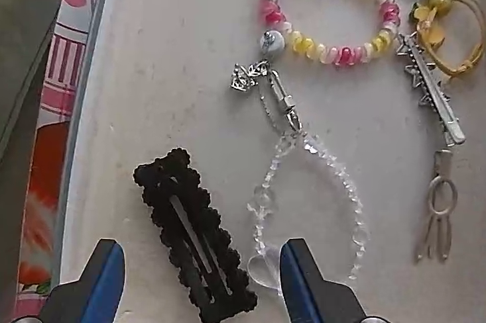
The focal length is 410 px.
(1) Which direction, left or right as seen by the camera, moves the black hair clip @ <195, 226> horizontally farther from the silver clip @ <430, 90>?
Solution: Left
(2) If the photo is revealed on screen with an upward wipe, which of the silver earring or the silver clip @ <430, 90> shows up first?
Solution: The silver earring
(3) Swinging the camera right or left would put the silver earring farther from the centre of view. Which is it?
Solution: Left
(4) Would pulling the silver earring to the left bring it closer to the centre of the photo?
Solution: Yes
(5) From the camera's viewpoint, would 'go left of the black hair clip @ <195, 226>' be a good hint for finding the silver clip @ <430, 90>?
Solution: No
